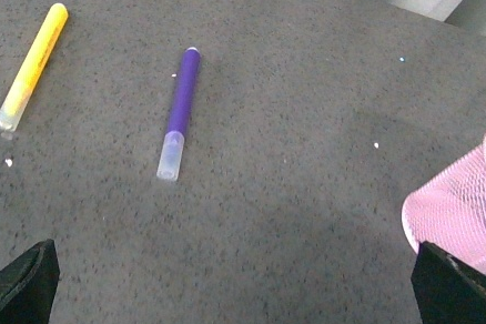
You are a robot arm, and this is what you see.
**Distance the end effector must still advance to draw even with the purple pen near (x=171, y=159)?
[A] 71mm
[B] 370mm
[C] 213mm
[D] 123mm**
[C] 213mm

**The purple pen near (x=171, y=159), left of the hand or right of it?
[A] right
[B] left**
[B] left

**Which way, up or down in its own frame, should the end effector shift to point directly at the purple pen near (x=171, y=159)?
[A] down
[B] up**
[A] down

